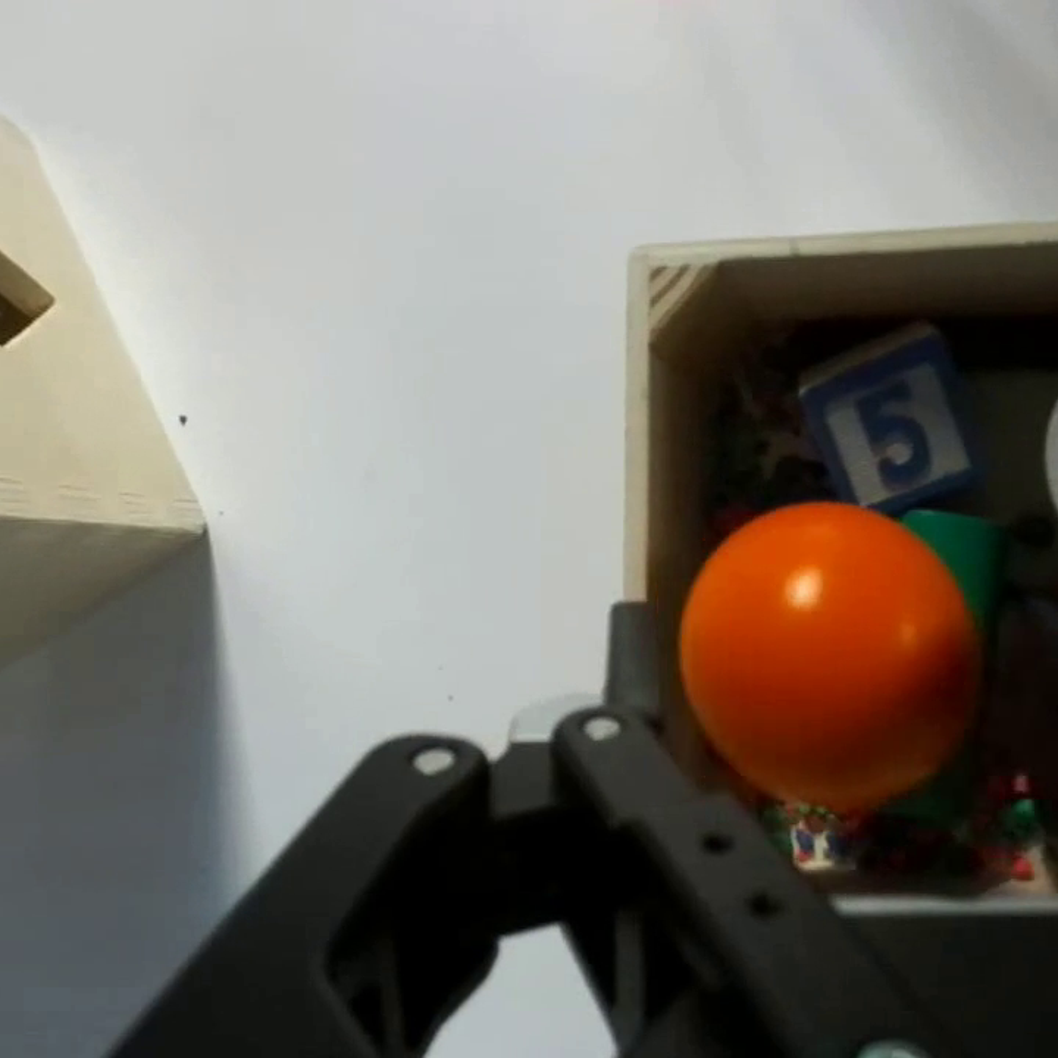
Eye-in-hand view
- Of the two sideways gaps around the cube near (891,420), is the gap to the left border the larger one?
(a) yes
(b) no
- a
- Does hugging the left side of the frame give more or less clearance from the cube near (891,420) than hugging the right side?
(a) more
(b) less
- a
- If you spun the picture half a turn, which of the cube near (891,420) or the ball would sit lower in the frame?
(a) the ball
(b) the cube
- b
- Sliding a ruler held flat across the picture from its bottom edge upward, which of the cube near (891,420) or the ball does the ruler reach first?
(a) the ball
(b) the cube
- a
